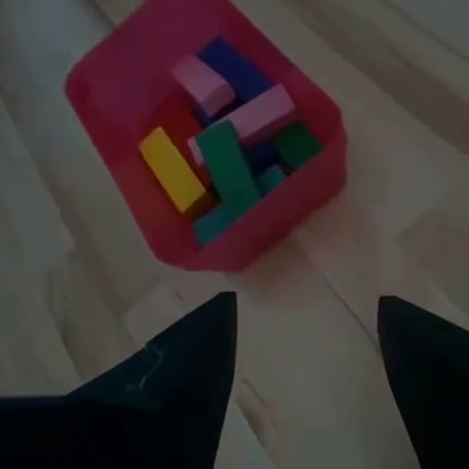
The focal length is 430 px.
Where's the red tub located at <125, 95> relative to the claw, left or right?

left

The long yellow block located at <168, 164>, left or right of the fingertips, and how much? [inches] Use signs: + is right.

-3.4

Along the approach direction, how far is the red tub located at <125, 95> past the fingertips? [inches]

9.9

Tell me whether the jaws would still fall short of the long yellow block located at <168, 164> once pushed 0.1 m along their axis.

Yes.

